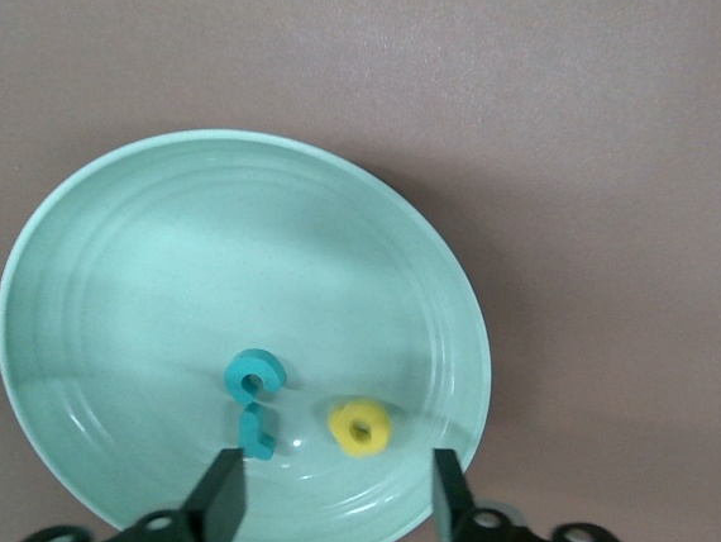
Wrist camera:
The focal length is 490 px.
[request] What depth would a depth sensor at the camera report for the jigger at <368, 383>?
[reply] No jigger visible
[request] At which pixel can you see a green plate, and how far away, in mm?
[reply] <187, 255>, 205 mm
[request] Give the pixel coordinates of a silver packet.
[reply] Not visible
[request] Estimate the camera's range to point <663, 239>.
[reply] 194 mm
